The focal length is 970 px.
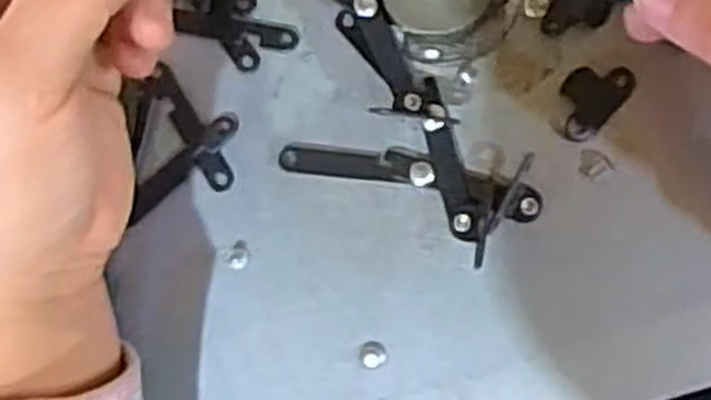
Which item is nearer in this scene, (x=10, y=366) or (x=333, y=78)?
(x=10, y=366)

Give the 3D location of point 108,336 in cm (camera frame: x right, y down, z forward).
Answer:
(-7.3, 4.1, 29.5)

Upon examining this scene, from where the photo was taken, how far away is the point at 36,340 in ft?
0.87

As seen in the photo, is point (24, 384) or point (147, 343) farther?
point (147, 343)

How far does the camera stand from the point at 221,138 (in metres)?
0.34

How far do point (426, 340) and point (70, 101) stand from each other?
0.14 metres

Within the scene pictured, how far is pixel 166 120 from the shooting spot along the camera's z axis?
1.127ft

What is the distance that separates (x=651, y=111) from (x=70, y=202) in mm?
185

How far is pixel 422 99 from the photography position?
323 mm

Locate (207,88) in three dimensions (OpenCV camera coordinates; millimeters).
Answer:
(-52, -39, 343)

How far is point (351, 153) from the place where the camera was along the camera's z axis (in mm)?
331

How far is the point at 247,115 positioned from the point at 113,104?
0.170 ft

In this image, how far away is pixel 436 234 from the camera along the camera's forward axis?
0.32m

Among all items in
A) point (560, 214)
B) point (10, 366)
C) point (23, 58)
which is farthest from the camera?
point (560, 214)

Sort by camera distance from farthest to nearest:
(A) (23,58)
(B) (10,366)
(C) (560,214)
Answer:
(C) (560,214), (B) (10,366), (A) (23,58)

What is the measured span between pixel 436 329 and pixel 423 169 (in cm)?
5.3

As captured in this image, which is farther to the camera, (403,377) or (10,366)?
(403,377)

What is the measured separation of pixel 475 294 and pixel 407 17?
0.312 feet

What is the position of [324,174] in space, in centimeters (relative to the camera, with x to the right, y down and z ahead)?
(-1.1, -0.9, 33.2)

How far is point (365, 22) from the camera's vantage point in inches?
12.88

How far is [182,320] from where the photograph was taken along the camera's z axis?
33.9 cm

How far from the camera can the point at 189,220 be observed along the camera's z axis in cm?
34.0

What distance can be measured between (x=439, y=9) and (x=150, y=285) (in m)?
0.14
